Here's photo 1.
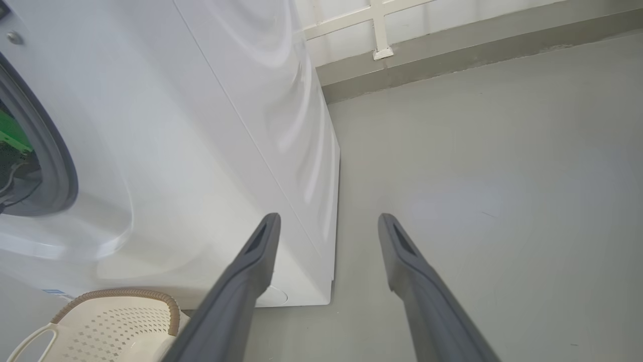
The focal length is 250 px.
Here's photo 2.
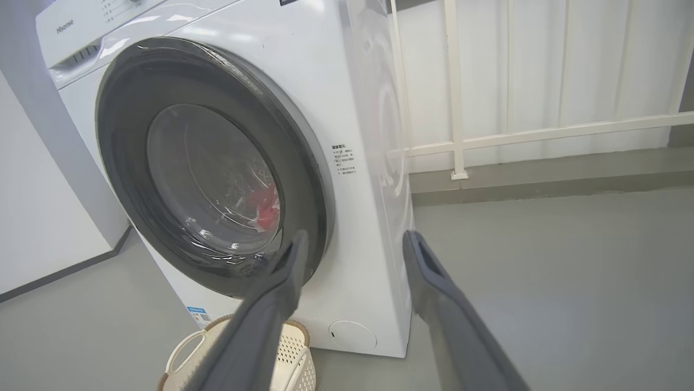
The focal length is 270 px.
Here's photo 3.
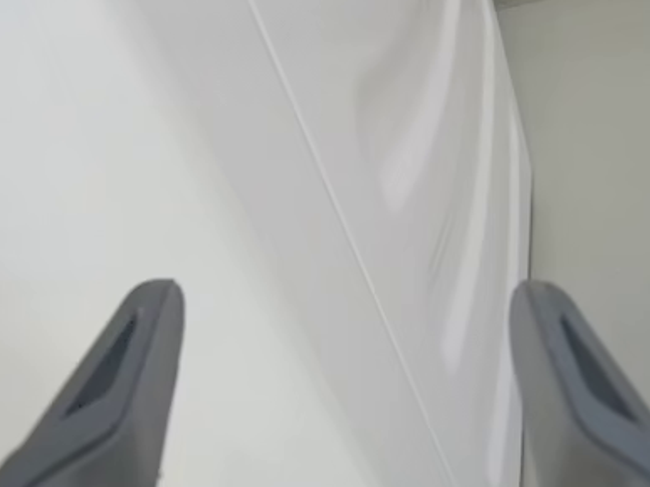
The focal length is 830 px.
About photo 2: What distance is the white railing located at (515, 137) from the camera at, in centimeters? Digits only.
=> 102.7
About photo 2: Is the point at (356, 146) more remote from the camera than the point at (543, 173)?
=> No
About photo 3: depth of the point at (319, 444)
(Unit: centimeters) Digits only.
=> 24.0
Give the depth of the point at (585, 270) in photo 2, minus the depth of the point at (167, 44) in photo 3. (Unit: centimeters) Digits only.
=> 49.8
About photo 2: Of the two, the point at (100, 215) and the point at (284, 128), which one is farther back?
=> point at (100, 215)
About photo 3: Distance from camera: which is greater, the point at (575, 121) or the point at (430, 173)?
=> point at (575, 121)
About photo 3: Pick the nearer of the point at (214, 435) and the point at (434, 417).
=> point at (214, 435)
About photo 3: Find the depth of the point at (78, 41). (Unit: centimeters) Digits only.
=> 15.9
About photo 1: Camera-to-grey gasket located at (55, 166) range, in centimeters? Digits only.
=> 22.0
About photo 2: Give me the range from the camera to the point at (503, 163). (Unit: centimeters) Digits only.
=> 118.5
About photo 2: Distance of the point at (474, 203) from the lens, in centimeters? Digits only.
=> 110.2
